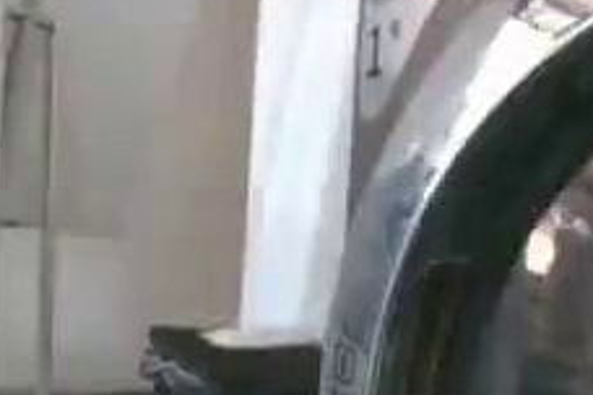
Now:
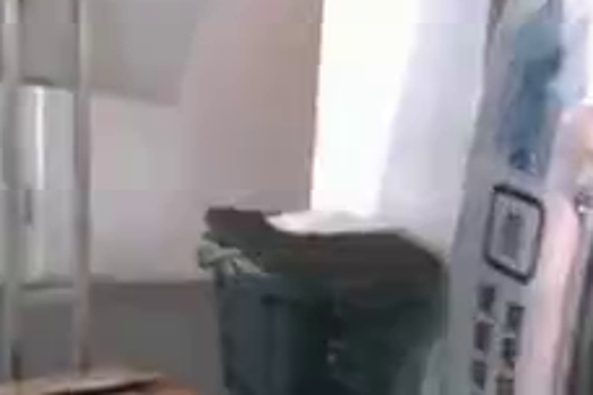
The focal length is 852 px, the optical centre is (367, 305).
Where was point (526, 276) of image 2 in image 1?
[347, 379]
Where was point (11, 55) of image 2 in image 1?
out of view
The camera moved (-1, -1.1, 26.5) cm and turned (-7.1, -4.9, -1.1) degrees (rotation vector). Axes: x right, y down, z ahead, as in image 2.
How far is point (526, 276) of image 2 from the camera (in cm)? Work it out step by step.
In image 1: (347, 379)
Lens distortion: small
With the camera's turn undone = (347, 379) rotated by (7.1, 4.9, 1.1) degrees = (420, 274)
Parallax in x = 420 - 526 = -106 px
Pixels from centre = 420 - 367 = 53 px
Depth = (focal length · move right - pixels from centre · move ahead) / parallax = (852 · (-1) - 53 · 26.5) / (-106) = (-852 - 1404.5) / (-106) = -2256.5 / (-106) = 21.3 cm
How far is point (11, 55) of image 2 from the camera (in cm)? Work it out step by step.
In image 1: out of view, so can't triangulate
Depth ≈ 115.9 cm
